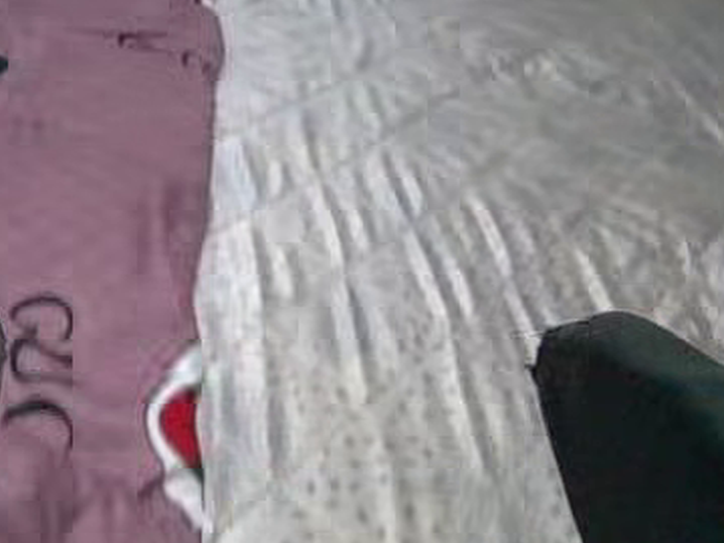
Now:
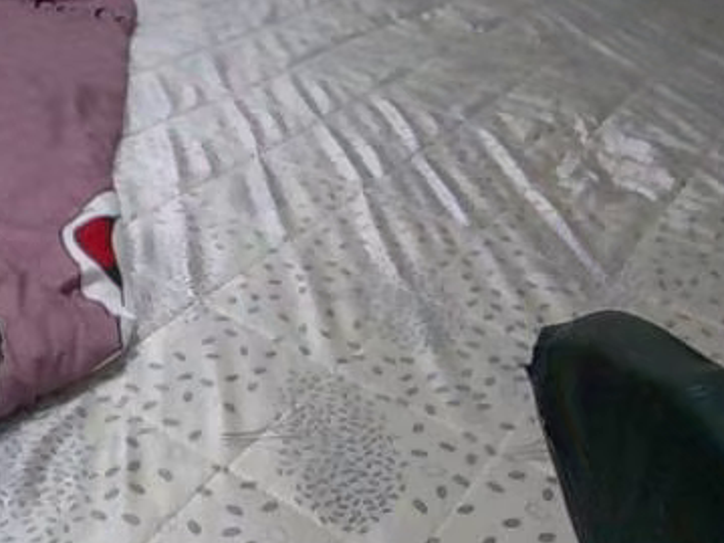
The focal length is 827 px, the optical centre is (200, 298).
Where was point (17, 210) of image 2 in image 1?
[100, 376]
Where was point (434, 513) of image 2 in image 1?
out of view
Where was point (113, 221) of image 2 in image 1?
[198, 392]
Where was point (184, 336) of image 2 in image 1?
[261, 536]
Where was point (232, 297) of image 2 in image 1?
[311, 484]
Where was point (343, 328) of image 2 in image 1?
[422, 534]
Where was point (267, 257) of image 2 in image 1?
[348, 426]
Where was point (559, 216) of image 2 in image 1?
hidden
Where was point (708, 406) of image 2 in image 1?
on the gripper
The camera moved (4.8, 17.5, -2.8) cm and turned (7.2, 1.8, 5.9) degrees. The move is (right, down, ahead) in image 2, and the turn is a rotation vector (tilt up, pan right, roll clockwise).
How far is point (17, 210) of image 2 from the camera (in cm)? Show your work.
Match in image 1: (100, 376)
Lens distortion: small
Corrected for the turn = (100, 376) rotated by (-7.2, -1.8, -5.9) degrees = (85, 495)
Shift in y = 495 − 210 = 285 px
Pixels from centre = 495 − 298 = 197 px
Depth = (focal length × move down − pixels from centre × move ahead) / shift = (827 × 17.5 − 197 × (-2.8)) / 285 = (14472.5 − (-551.6)) / 285 = 15024.1 / 285 = 52.7 cm
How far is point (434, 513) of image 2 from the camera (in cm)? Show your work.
Match in image 1: out of view, so can't triangulate
Depth ≈ 40.0 cm
